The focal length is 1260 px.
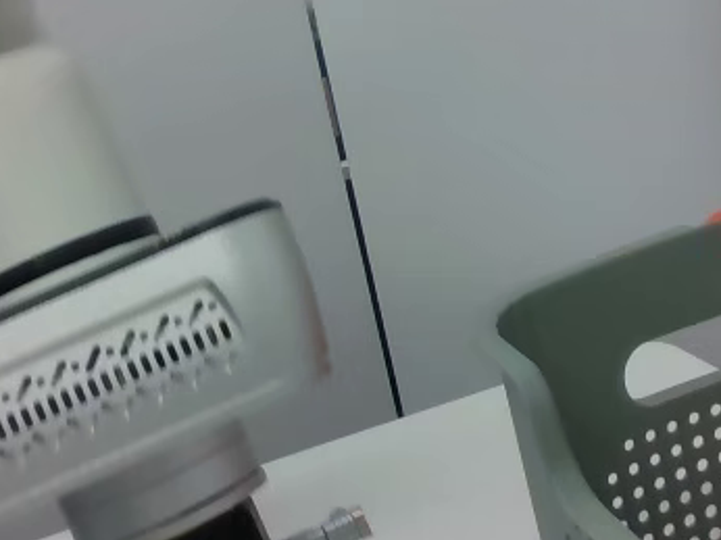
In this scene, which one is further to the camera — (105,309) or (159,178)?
(159,178)

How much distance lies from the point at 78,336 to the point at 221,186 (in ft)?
1.715

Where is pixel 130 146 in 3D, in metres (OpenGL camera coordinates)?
(-0.155, 0.083, -0.844)

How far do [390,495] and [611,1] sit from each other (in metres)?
0.364

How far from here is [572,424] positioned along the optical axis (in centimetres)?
48.1

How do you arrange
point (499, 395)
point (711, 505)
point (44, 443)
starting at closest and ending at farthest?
point (44, 443), point (711, 505), point (499, 395)

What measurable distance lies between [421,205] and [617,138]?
0.468 feet

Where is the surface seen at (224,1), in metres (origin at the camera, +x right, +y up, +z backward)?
(-0.090, 0.178, -0.827)

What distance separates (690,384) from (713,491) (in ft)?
0.143

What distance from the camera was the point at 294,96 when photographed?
854mm

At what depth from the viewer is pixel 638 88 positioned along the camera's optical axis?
0.872 meters

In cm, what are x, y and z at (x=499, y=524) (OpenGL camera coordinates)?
(7.3, -13.4, -67.7)

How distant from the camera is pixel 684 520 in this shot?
1.673 feet

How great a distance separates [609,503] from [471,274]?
0.424 metres

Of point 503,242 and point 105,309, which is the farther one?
point 503,242

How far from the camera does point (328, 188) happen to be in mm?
877

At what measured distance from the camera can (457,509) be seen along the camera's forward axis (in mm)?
701

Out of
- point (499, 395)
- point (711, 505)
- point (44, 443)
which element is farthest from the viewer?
point (499, 395)

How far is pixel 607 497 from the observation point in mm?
492

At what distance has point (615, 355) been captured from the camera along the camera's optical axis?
1.584ft

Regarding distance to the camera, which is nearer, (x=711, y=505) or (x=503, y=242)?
(x=711, y=505)

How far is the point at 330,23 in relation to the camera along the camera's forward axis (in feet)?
2.762

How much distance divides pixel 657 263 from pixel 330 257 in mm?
430
